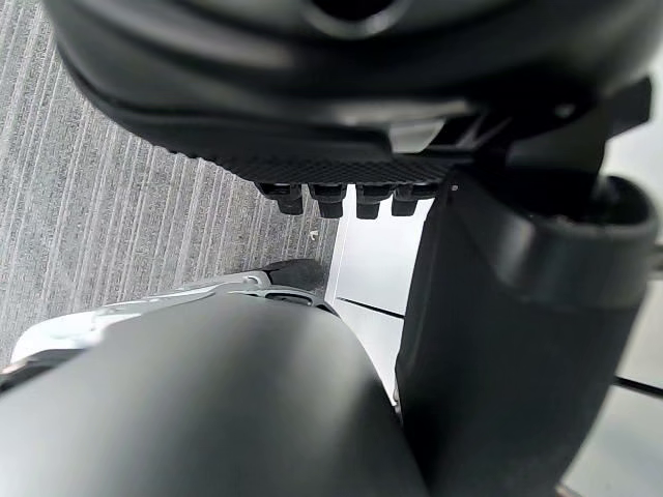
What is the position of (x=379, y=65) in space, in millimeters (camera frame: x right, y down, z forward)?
(5, -31, 48)

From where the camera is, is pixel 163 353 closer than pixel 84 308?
Yes

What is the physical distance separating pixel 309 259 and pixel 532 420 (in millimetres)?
554

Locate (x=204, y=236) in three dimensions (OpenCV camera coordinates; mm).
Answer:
(-263, -53, 583)

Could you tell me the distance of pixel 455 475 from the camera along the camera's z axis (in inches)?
2.41

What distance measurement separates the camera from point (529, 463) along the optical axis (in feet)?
0.175

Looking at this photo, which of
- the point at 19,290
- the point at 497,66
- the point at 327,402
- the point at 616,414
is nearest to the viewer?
the point at 497,66

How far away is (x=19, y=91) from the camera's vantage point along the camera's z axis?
515 millimetres

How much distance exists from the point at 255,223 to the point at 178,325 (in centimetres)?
47.8

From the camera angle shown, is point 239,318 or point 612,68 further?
point 239,318

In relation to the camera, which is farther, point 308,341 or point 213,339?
point 308,341

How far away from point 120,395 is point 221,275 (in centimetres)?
54.4

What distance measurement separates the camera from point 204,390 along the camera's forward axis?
6.9 cm

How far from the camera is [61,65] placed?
0.530 metres

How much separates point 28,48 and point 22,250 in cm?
35.4

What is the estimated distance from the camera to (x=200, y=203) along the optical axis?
582mm

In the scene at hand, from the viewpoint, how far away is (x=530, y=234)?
44 mm

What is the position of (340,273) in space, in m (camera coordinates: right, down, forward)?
(-0.007, 0.015, 0.515)

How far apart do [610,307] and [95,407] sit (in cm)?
9.2

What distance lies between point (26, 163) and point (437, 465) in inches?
29.66

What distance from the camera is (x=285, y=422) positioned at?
0.063 m

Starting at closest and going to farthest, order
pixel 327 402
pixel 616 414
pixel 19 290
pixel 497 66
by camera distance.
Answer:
pixel 497 66 → pixel 327 402 → pixel 616 414 → pixel 19 290

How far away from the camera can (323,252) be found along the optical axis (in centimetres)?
60.9
